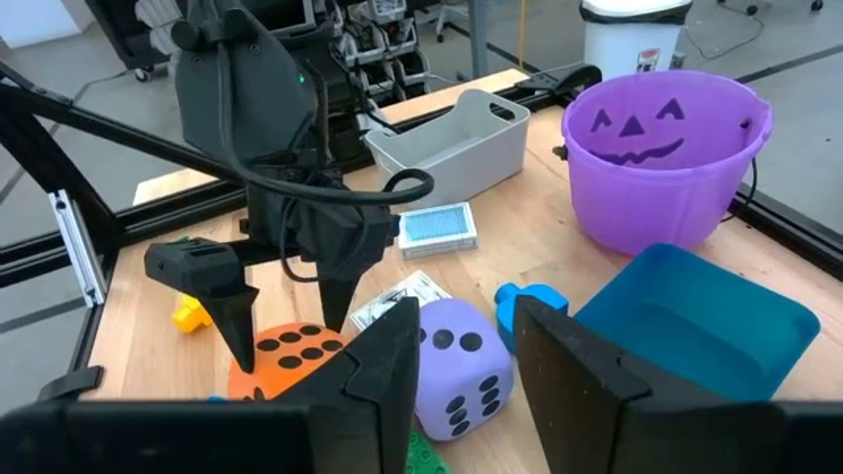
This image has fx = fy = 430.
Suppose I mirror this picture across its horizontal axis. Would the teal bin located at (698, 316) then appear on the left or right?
right

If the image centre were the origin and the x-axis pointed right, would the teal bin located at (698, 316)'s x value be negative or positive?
positive

